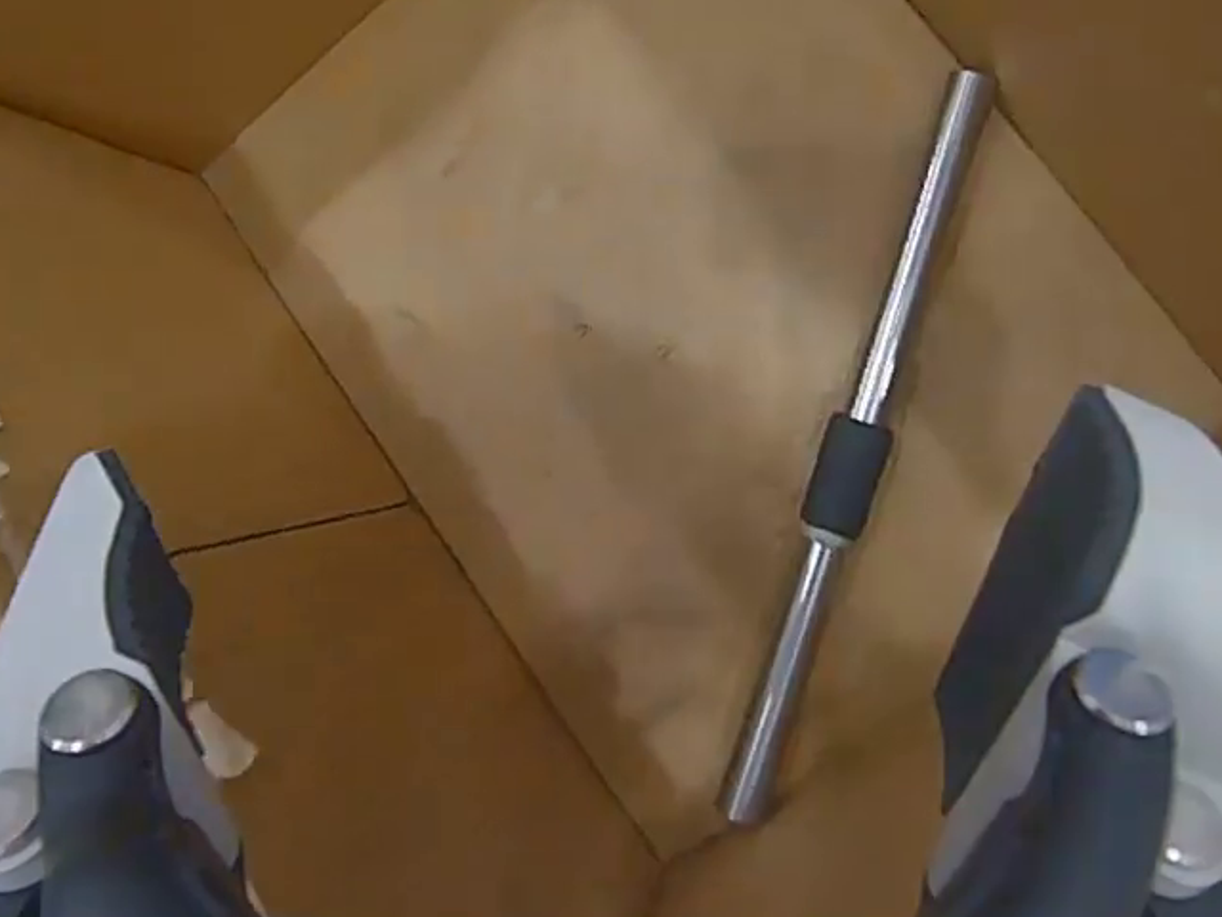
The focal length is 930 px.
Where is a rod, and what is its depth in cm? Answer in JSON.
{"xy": [850, 463], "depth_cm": 26.1}
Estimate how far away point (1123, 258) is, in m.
0.255
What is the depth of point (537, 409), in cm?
29.8
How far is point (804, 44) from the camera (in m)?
0.280
